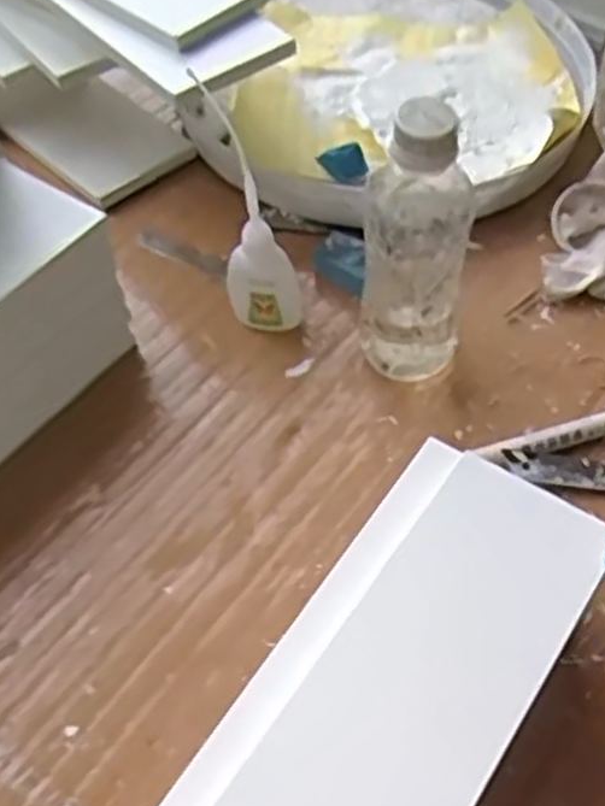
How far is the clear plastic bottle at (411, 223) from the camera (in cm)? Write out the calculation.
Edges: (424, 97), (413, 383)
True span ≈ 15.3 cm
Apparent span = √((424 − 413)² + (383 − 97)²) = 286 px
Focal length ≈ 900 px
Depth = focal length × true span / apparent span = 900 × 15.3 / 286 = 48.1 cm
